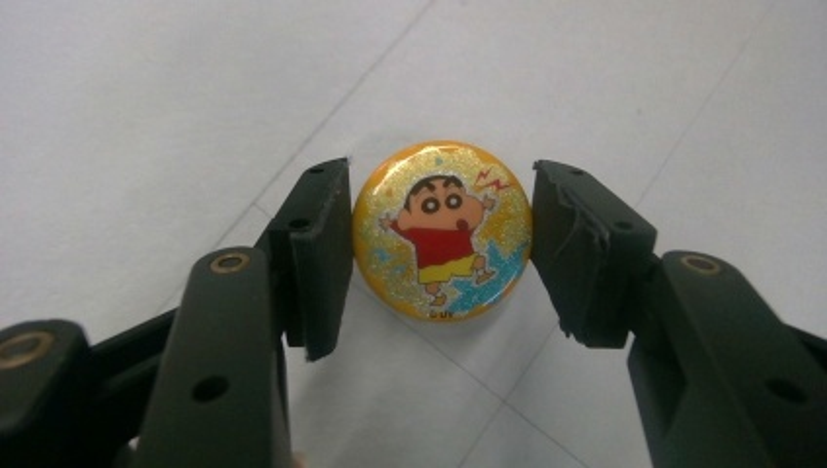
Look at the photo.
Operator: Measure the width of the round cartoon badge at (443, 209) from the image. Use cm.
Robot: 4.0 centimetres.
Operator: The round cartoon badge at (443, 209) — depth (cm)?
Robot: 9.2 centimetres.
